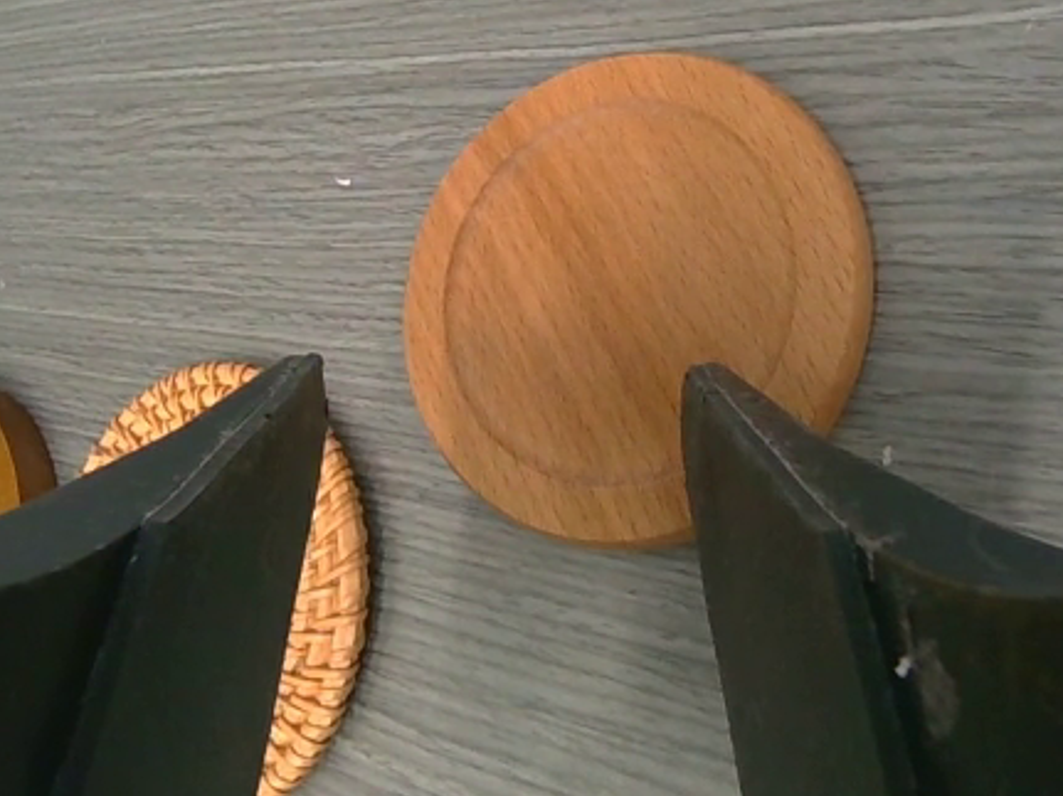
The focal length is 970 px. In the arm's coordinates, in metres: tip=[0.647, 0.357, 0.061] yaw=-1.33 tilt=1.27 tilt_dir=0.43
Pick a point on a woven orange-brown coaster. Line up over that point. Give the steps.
Woven orange-brown coaster: at (334, 585)
Spot straight below the gripper: (580, 409)
Gap right in the image ≈ -0.055 m
Gap up in the image ≈ -0.029 m
Image right, in the arm's axes = (cos(yaw), sin(yaw)) = (cos(-1.33), sin(-1.33)) = (0.238, -0.971)
Image up, in the arm's axes = (-sin(yaw), cos(yaw)) = (0.971, 0.238)
Move = gap right × image right + gap up × image up = -0.055 × (0.238, -0.971) + (-0.029) × (0.971, 0.238) = (-0.041, 0.047) m
Goal = tip + move = (0.647, 0.357) + (-0.041, 0.047) = (0.606, 0.404) m
Distance to move = √((-0.041)² + 0.047²) = 0.062 m
Lined up to begin with (within 0.02 m)? 0.062 ≥ 0.02, so no
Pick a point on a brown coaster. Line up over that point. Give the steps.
Brown coaster: at (652, 218)
Spot straight below the gripper: (580, 409)
Gap right in the image ≈ 0.016 m
Gap up in the image ≈ 0.032 m
Image right, in the arm's axes = (cos(yaw), sin(yaw)) = (cos(-1.33), sin(-1.33)) = (0.238, -0.971)
Image up, in the arm's axes = (-sin(yaw), cos(yaw)) = (0.971, 0.238)
Move = gap right × image right + gap up × image up = 0.016 × (0.238, -0.971) + 0.032 × (0.971, 0.238) = (0.035, -0.008) m
Goal = tip + move = (0.647, 0.357) + (0.035, -0.008) = (0.682, 0.349) m
Distance to move = √(0.035² + (-0.008)²) = 0.036 m
Lined up to begin with (within 0.02 m)? 0.036 ≥ 0.02, so no
